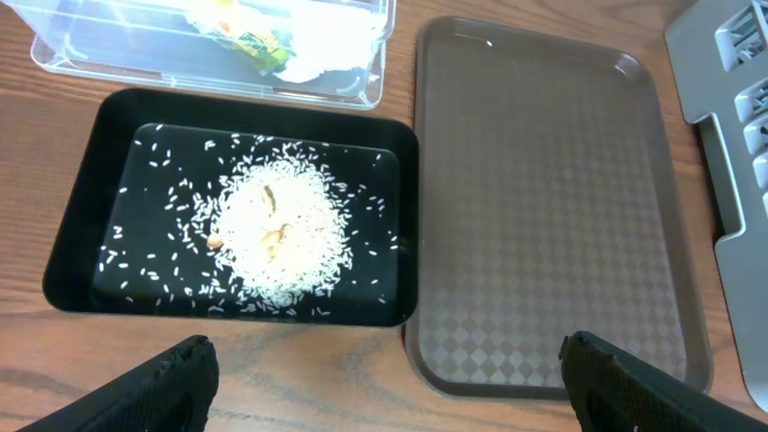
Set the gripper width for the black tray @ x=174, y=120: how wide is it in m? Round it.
about 0.19m
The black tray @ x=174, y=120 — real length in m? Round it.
about 0.27m
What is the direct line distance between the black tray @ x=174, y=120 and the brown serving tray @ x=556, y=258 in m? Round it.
about 0.39m
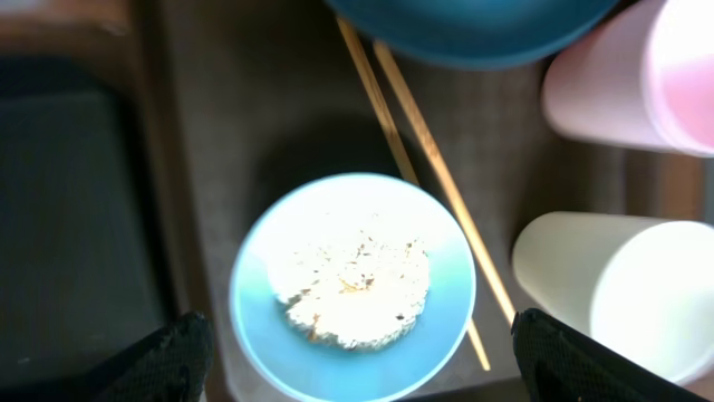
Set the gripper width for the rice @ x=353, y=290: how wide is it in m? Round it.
about 0.09m
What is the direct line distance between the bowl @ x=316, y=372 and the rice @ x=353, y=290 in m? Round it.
about 0.05m
